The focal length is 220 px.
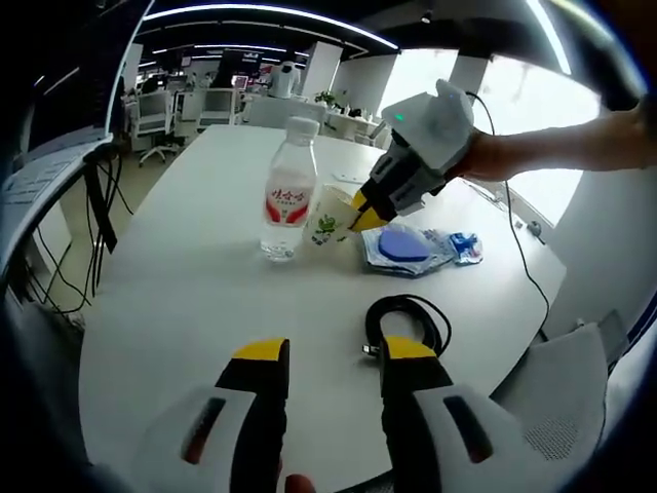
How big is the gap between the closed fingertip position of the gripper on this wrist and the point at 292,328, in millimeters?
100

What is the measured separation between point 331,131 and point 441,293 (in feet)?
14.474

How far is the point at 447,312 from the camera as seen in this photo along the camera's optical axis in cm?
28.4

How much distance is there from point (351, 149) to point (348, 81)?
586.6 centimetres

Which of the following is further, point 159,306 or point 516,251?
point 516,251

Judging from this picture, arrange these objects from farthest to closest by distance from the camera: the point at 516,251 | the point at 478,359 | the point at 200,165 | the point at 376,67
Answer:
1. the point at 376,67
2. the point at 516,251
3. the point at 200,165
4. the point at 478,359

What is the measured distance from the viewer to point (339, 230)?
273 mm

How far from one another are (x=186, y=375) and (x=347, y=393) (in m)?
0.148

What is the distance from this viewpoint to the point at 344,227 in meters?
0.272

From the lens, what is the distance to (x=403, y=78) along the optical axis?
3.328 meters

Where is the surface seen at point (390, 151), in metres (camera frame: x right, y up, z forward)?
(0.065, 0.109, 0.231)

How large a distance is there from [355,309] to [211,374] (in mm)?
175

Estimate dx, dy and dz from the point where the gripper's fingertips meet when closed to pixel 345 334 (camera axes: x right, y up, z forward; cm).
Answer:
(1.4, -4.6, 9.6)

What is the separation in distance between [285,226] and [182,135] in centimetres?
381.9

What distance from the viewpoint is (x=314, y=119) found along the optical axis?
1078 mm

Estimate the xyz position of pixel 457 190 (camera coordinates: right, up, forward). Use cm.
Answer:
(66.9, 29.7, 102.5)

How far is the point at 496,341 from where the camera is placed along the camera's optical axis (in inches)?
10.08

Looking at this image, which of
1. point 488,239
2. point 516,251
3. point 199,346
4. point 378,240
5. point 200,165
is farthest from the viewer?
point 516,251

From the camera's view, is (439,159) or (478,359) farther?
(478,359)

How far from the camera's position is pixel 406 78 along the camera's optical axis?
328.6 centimetres

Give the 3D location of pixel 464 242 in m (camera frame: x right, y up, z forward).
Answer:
(0.298, 0.005, 0.436)

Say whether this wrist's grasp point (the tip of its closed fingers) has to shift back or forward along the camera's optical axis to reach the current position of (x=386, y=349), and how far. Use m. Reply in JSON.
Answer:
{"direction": "back", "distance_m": 0.029}

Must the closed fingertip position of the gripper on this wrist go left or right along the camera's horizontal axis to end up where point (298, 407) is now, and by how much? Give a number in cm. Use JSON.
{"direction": "left", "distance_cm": 2.9}

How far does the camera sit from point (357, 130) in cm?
344.9

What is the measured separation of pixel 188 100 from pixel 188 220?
16.444 ft

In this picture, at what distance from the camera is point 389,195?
237mm

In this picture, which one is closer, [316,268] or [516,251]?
[316,268]
